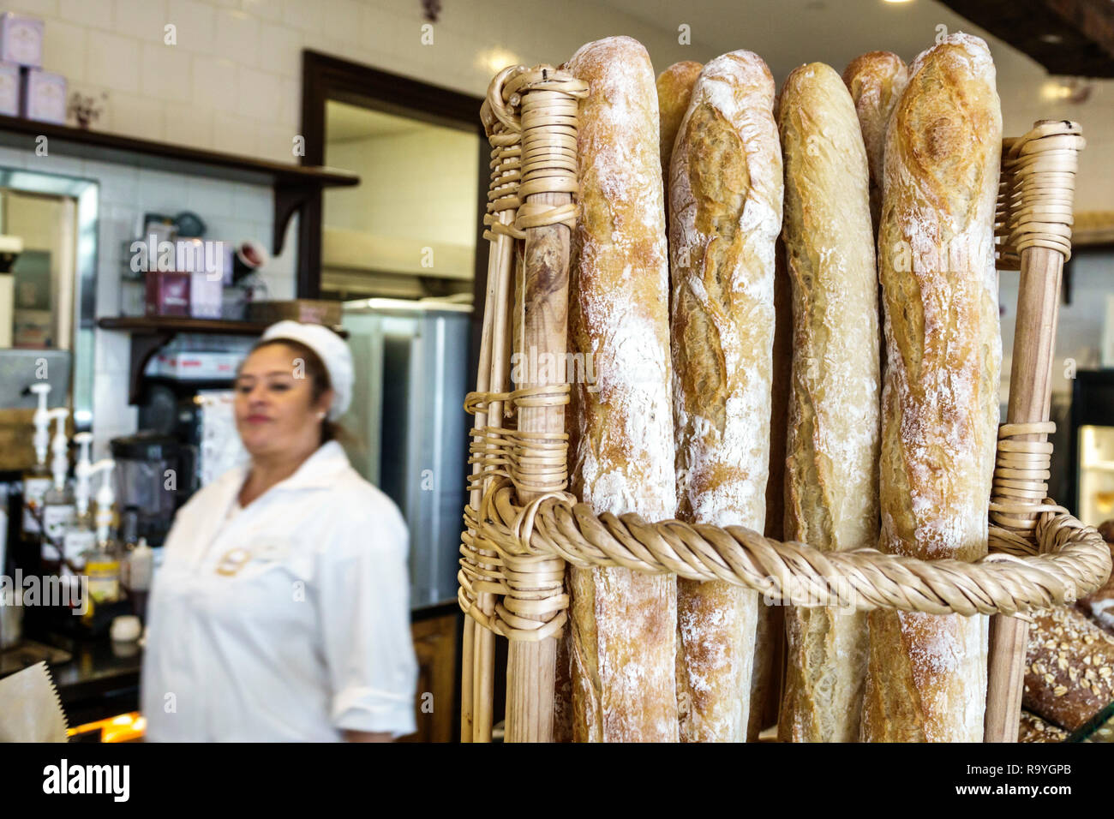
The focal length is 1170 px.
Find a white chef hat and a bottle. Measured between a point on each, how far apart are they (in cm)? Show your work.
White chef hat: at (326, 355), depth ≈ 208.2 cm
Bottle: at (56, 499), depth ≈ 209.8 cm
Difference in the image plane ≈ 55.3 cm
Depth difference = 209.8 - 208.2 = 1.6 cm
Total distance = √(difference in the image plane² + depth difference²) = √(55.3² + 1.6²) = 55.3 cm
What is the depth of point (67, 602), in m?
2.02
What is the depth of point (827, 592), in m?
0.88
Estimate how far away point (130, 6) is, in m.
2.19
